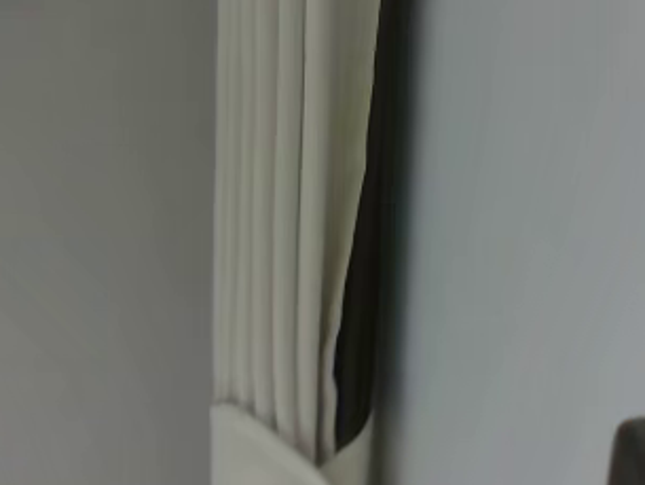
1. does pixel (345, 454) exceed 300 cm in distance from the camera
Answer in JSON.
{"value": false}
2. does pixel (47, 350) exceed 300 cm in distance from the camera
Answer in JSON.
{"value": false}
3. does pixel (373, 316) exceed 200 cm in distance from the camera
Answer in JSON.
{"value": false}
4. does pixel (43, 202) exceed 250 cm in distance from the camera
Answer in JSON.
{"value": false}
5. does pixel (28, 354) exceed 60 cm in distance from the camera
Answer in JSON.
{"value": true}
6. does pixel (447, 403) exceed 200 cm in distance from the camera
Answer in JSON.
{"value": false}
